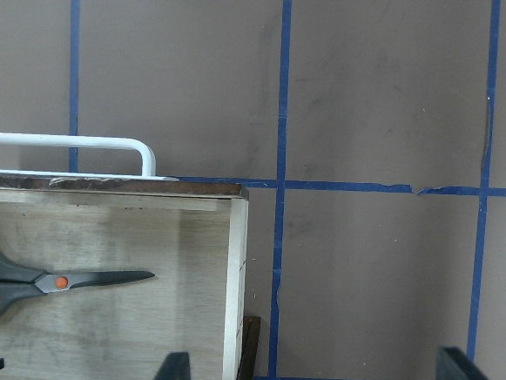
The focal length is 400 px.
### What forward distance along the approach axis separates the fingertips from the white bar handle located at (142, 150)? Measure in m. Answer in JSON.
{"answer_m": 0.165}

